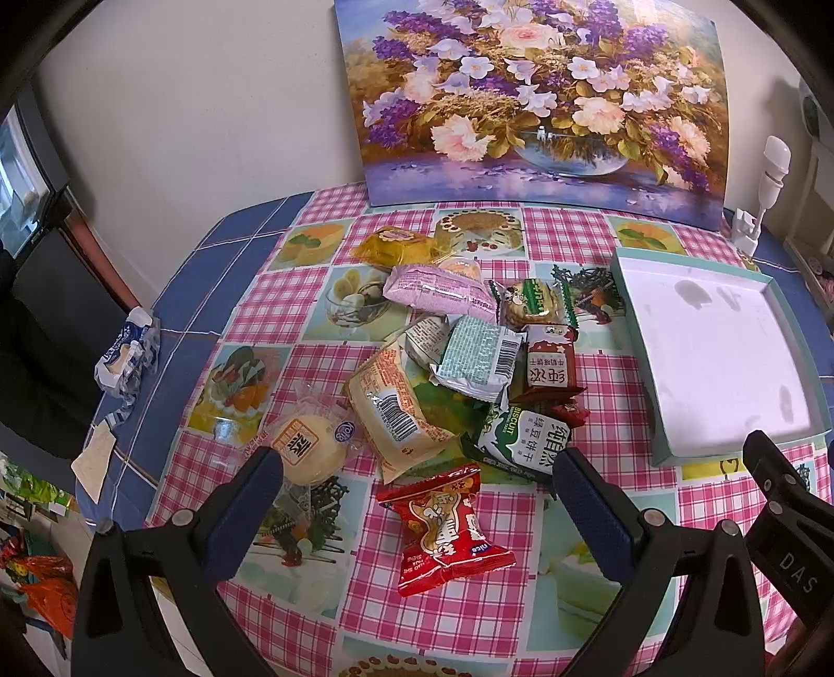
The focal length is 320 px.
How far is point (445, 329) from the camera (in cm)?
28.3
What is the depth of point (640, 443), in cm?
20.5
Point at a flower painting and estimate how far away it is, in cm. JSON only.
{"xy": [568, 102], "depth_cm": 29.1}
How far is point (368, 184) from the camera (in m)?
0.449
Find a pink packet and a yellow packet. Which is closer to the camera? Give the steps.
Pink packet: pixel (424, 287), depth: about 26.4 cm
Yellow packet: pixel (389, 248), depth: about 33.0 cm
Compare the depths: 26.4 < 33.0
Answer: pink packet
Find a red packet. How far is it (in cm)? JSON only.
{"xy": [447, 546], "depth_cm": 15.8}
